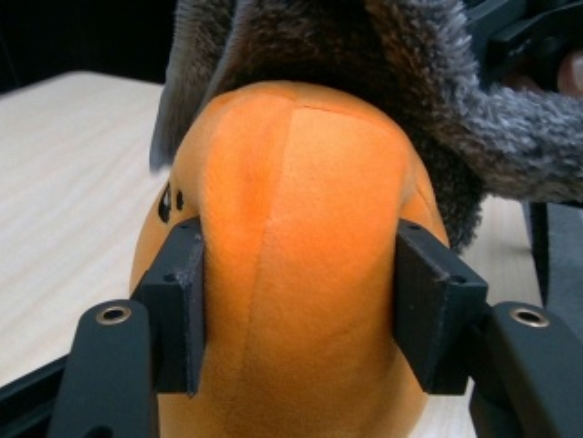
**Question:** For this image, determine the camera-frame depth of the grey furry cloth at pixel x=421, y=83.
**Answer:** 4.3 inches.

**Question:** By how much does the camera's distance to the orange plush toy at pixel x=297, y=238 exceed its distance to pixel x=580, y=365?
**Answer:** 0.9 inches.

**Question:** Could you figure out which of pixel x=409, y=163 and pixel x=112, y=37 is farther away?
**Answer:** Pixel x=112, y=37.

